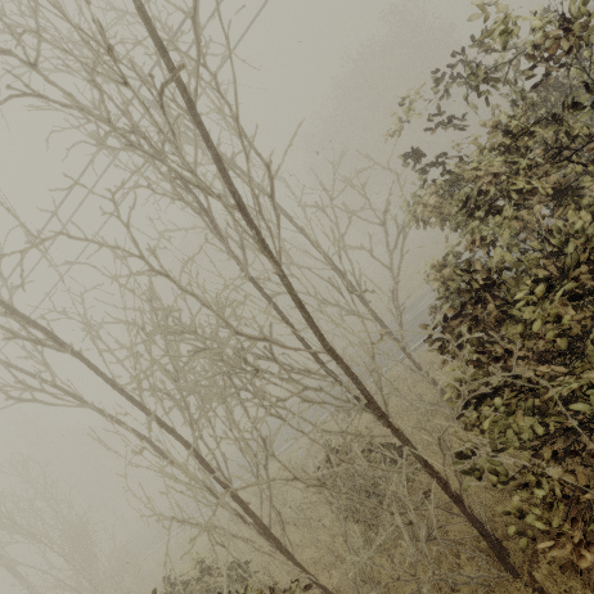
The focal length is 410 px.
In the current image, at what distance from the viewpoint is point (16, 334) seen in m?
4.84

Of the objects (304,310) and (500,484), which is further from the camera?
(500,484)

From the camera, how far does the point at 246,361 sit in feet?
16.5

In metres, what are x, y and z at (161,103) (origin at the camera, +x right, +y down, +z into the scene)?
(-0.91, -1.26, 2.77)

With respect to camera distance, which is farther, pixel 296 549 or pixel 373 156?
pixel 373 156

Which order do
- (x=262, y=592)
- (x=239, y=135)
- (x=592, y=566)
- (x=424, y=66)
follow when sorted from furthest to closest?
(x=424, y=66)
(x=592, y=566)
(x=262, y=592)
(x=239, y=135)

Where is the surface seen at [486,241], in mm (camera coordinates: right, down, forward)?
(2359, -670, 5536)

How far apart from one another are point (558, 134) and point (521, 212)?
1443 mm

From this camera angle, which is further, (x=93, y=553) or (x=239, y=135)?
(x=93, y=553)

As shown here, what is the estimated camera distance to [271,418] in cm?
2574

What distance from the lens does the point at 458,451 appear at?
492cm

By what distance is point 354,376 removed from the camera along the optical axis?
4633 millimetres

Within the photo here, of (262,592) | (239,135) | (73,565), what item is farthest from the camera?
(73,565)

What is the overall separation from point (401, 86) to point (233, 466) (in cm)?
3112

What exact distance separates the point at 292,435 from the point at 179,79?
17.6m

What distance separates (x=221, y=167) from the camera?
12.4 ft

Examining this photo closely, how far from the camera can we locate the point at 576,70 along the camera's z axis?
442cm

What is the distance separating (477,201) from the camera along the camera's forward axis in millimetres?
4745
